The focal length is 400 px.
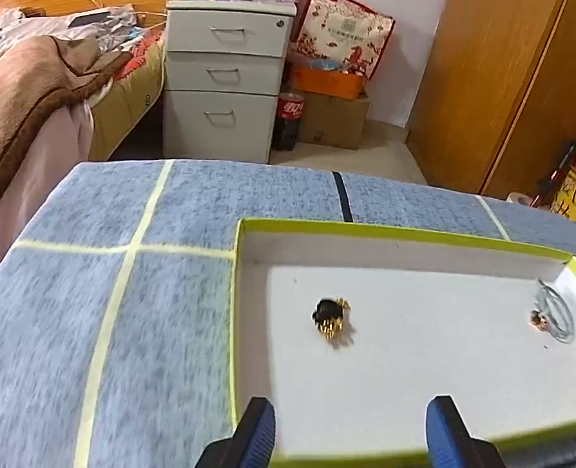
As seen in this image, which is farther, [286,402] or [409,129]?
[409,129]

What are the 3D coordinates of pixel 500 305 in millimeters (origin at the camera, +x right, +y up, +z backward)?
(155, -48, -257)

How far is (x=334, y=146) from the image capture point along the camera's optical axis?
5.367 ft

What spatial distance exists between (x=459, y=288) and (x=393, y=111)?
165.3cm

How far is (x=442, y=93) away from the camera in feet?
4.546

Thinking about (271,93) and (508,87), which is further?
(271,93)

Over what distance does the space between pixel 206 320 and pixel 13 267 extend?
14.9 centimetres

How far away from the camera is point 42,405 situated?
0.158m

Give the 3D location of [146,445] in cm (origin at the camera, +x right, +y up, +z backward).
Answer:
(-6.8, -9.1, -15.4)

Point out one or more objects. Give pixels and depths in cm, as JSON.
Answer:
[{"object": "black-and-gold ornament", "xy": [332, 317], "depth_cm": 21.4}, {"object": "blue checked table cover", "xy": [33, 351], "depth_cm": 18.2}]

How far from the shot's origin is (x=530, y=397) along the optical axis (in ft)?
0.636

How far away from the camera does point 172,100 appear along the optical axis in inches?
48.79

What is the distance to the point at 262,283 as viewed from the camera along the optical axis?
245mm

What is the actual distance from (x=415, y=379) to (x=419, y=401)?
15mm

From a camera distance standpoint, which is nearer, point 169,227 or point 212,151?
point 169,227

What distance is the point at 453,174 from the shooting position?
1.259 metres

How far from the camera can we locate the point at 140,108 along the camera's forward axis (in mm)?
1079

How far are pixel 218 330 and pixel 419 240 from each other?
0.484 feet
